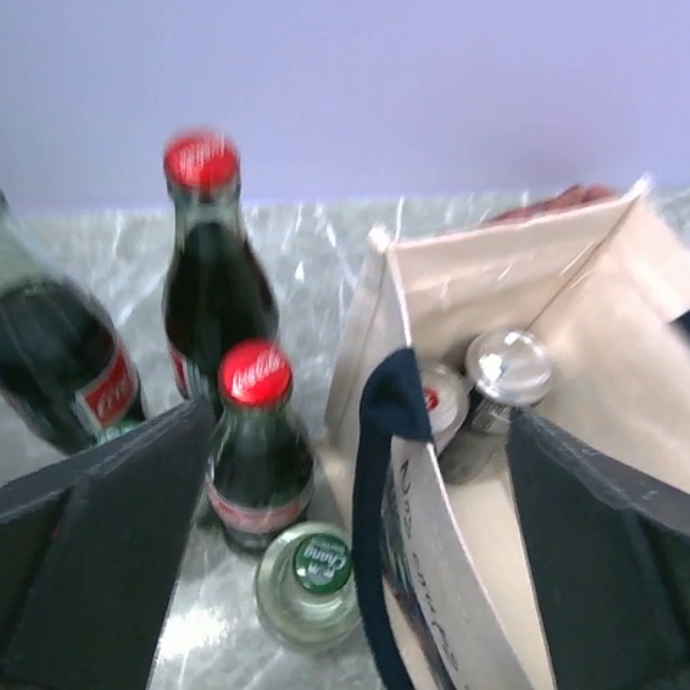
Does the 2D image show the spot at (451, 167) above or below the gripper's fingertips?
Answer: Above.
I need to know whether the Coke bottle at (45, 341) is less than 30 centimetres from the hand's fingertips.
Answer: Yes.
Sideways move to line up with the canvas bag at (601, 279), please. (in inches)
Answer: 4.9 inches right.
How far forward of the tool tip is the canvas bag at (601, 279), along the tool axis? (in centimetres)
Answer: 14.3 centimetres.
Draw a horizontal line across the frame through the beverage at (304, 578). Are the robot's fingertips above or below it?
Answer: Above.
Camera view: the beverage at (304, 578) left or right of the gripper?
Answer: Left.
